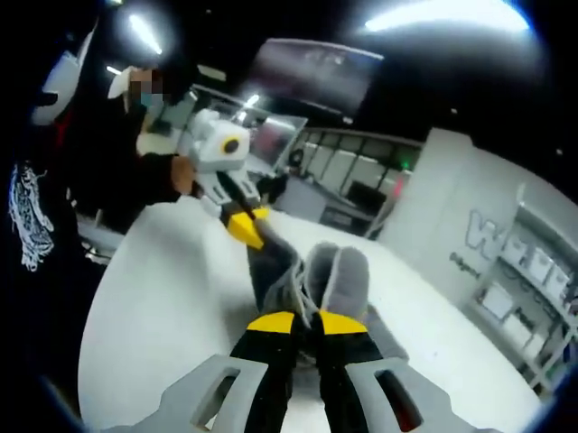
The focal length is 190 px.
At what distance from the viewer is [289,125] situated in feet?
2.22

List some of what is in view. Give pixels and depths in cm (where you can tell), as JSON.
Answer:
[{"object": "table", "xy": [163, 297], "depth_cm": 18.7}, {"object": "towel", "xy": [334, 280]}]

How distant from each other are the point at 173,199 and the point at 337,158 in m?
4.99

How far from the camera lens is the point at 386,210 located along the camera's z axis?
8.643 feet

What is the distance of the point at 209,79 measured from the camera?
136.03 inches

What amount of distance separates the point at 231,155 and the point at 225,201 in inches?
2.62

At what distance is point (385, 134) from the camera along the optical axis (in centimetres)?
364.7

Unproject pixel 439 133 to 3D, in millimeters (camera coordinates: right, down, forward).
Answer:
(2124, -1439, 2115)

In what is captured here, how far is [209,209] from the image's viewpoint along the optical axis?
0.21m

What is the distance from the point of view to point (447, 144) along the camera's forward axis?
2.01 meters

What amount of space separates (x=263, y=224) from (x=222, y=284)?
13.5cm

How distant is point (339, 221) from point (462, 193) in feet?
6.05

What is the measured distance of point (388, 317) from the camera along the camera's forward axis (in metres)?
0.39

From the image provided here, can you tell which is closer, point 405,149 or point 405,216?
point 405,216

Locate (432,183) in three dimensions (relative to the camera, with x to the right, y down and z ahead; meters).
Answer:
(1.832, -0.601, 2.182)

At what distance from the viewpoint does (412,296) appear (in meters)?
0.57

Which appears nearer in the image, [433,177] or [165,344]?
[165,344]

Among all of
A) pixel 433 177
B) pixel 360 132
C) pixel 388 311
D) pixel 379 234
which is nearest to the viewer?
pixel 388 311
